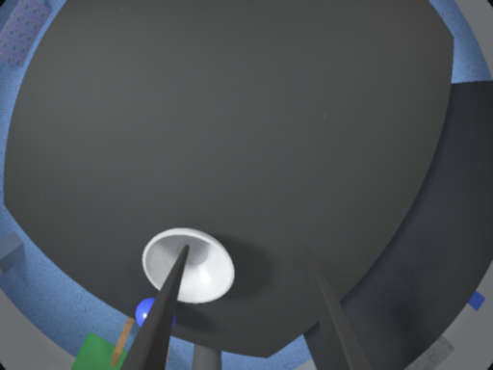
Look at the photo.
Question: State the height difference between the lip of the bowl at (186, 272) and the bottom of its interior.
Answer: 4.2 cm

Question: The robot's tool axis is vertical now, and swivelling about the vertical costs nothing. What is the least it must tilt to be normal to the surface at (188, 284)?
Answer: 53°

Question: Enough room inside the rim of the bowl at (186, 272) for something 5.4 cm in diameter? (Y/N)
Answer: Y

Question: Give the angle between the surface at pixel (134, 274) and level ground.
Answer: 0°

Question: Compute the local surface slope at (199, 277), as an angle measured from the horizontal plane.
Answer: 43°

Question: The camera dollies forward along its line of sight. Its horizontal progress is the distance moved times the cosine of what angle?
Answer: 75°

